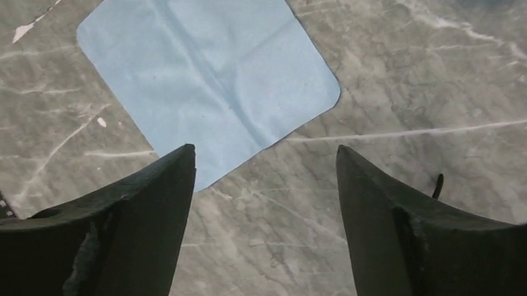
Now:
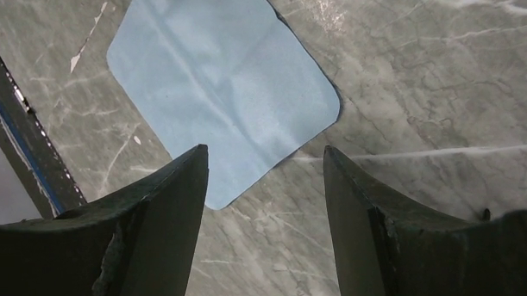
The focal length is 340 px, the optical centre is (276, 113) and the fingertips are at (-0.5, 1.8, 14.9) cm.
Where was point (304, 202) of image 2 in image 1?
[291, 178]
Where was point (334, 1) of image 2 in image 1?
[345, 9]
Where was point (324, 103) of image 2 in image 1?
[325, 92]
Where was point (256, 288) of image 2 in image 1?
[226, 266]
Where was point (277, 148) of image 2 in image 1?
[273, 130]
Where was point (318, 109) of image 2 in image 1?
[318, 96]
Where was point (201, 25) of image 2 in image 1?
[211, 12]
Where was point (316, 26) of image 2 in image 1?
[327, 27]
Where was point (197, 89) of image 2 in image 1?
[194, 73]
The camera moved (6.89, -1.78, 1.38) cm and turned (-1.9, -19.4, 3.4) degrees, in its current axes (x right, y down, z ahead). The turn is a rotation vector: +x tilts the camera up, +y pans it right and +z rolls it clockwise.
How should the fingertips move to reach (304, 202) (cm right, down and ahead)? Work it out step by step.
In image 1: (291, 178)
Lens distortion: small
Corrected for the turn = (291, 178) rotated by (1.9, 19.4, -3.4) degrees = (416, 166)
Shift in x = 416 - 304 = 112 px
Pixels from centre = 416 - 276 = 140 px
Depth = (focal length * move right - pixels from centre * move ahead) / shift = (340 * 6.89 - 140 * 1.38) / 112 = (2342.6 - 193.2) / 112 = 2149.4 / 112 = 19.2 cm
Right of the camera = (x - centre x) * depth / focal length = (304 - 276) * 19.2 / 340 = 1.6 cm
Down from the camera = (y - centre y) * depth / focal length = (202 - 113) * 19.2 / 340 = 5.0 cm
Offset = (right, down, depth) - fingertips = (1.6, 5.0, 19.2) - (-0.5, 1.8, 14.9) = (2.1, 3.2, 4.3) cm
Between the fingers? no
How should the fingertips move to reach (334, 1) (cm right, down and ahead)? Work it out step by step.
In image 1: (345, 9)
Lens distortion: small
Corrected for the turn = (345, 9) rotated by (1.9, 19.4, -3.4) degrees = (473, -27)
Shift in x = 473 - 334 = 139 px
Pixels from centre = 473 - 276 = 197 px
Depth = (focal length * move right - pixels from centre * move ahead) / shift = (340 * 6.89 - 197 * 1.38) / 139 = (2342.6 - 271.86) / 139 = 2070.74 / 139 = 14.9 cm
Right of the camera = (x - centre x) * depth / focal length = (334 - 276) * 14.9 / 340 = 2.5 cm
Down from the camera = (y - centre y) * depth / focal length = (1 - 113) * 14.9 / 340 = -4.9 cm
Offset = (right, down, depth) - fingertips = (2.5, -4.9, 14.9) - (-0.5, 1.8, 14.9) = (3.0, -6.7, 0.0) cm
Between the fingers? no
